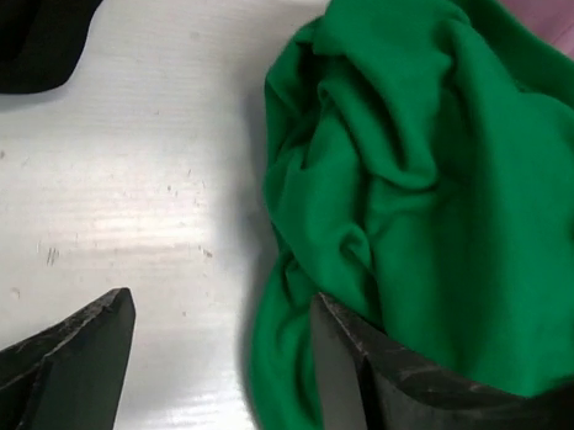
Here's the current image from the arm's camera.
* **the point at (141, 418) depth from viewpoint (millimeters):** 191
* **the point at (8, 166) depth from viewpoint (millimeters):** 185
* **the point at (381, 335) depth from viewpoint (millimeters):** 107
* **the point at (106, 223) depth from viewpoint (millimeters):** 199
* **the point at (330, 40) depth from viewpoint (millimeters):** 180
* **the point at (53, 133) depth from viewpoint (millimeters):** 196
